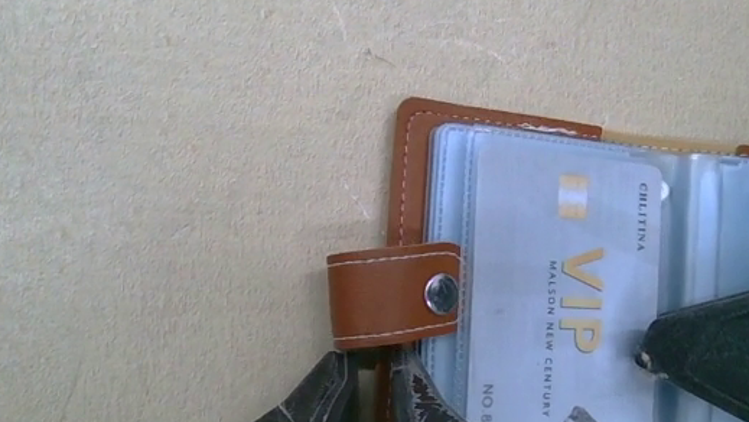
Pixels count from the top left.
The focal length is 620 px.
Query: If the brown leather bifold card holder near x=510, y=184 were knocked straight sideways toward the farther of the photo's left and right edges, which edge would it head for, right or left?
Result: left
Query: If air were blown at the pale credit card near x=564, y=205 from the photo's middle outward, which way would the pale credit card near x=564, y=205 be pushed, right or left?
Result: right
